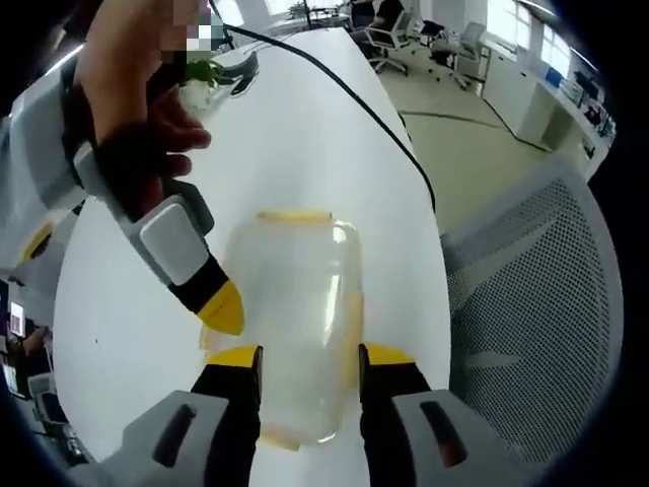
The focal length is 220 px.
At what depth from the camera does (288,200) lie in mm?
279

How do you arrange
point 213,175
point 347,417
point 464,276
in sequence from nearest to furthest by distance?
1. point 347,417
2. point 464,276
3. point 213,175

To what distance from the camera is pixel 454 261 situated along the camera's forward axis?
0.215 m

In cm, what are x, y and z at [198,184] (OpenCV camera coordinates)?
(-21.8, -10.9, 33.0)

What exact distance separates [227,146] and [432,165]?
130.4 cm

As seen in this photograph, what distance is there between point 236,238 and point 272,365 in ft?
0.533

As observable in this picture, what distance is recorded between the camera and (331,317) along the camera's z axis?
0.210 meters

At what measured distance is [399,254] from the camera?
0.740 ft

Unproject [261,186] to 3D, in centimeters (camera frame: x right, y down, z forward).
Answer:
(-8.6, -8.6, 29.8)

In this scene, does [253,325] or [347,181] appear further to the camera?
[347,181]

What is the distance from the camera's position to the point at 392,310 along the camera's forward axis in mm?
202

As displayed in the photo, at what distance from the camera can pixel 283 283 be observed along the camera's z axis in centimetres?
23.2

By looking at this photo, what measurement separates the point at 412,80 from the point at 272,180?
2550mm

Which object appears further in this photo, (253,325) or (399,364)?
(253,325)

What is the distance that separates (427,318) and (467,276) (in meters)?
0.070

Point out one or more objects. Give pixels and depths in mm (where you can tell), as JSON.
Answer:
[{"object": "white table", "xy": [304, 132], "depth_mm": 337}, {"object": "yellow latch", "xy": [294, 216], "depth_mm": 266}, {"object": "clear plastic food container", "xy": [294, 315]}, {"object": "black cable", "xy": [376, 119]}, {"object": "mesh chair", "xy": [537, 304]}]

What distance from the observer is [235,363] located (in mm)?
73

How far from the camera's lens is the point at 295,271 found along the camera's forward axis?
236 mm
